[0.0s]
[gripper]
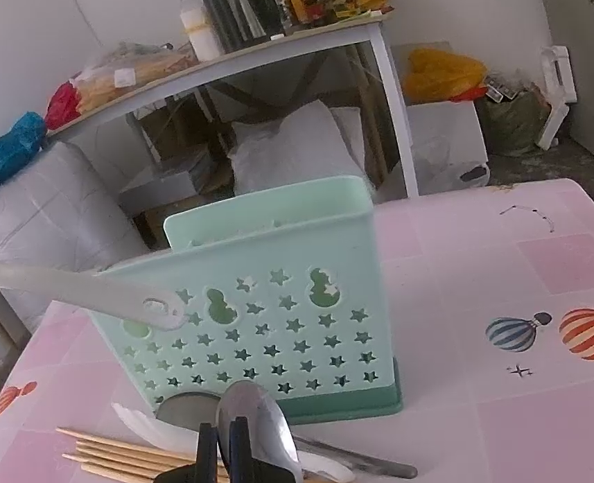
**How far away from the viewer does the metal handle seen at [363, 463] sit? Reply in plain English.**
It's roughly 22.8 cm from the lens.

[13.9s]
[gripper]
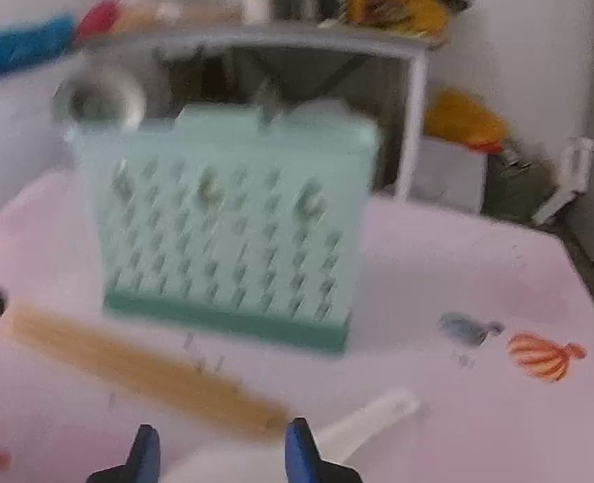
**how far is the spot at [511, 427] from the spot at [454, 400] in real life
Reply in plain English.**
Looks like 4.5 cm.

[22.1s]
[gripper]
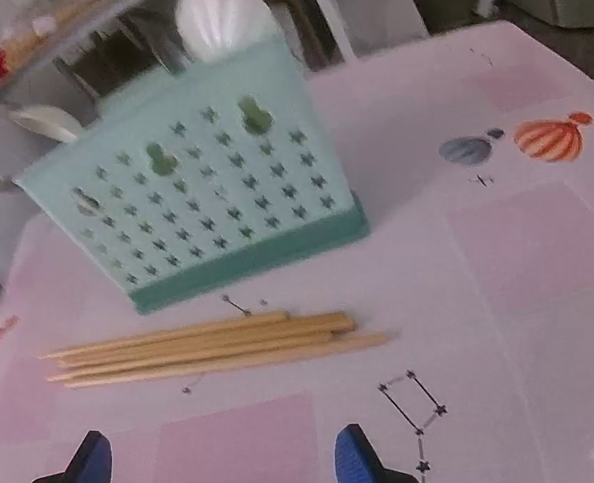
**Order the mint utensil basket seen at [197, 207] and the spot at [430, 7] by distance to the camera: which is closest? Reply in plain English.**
The mint utensil basket seen at [197, 207] is closer to the camera.

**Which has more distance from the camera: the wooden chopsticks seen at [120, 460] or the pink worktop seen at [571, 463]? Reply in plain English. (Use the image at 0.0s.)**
I'd go with the wooden chopsticks.

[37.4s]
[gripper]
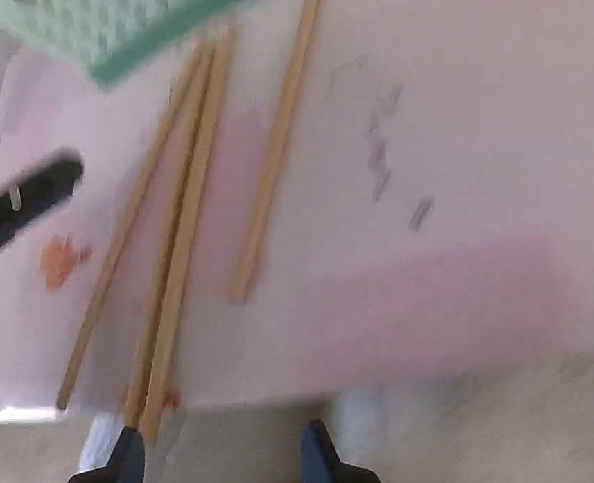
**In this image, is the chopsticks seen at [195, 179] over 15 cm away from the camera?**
Yes.

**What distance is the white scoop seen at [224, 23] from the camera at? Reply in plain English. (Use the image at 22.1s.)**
Close to 19.2 cm.

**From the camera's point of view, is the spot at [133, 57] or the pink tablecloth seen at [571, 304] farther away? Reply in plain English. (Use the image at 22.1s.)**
The spot at [133, 57] lies farther out.

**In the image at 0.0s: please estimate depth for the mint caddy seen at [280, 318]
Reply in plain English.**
About 23.3 cm.

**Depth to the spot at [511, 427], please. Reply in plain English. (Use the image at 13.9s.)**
Depth: 23.3 cm.

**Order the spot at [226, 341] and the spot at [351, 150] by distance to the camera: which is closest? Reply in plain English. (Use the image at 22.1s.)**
It's the spot at [226, 341].

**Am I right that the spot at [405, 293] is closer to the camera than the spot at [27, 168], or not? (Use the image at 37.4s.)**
Yes.

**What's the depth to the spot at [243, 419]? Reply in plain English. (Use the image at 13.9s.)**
22.0 cm, roughly.

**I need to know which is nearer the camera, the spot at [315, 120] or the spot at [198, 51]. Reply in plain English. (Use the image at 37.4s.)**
The spot at [315, 120], by the look of it.

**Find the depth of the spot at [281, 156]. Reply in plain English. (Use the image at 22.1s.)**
I'd say 23.4 cm.

